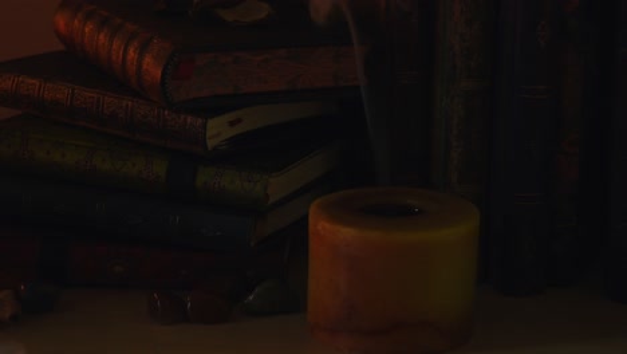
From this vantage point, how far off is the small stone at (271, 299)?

Estimated at 31.0 in.

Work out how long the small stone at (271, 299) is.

Roughly 1.0 in.

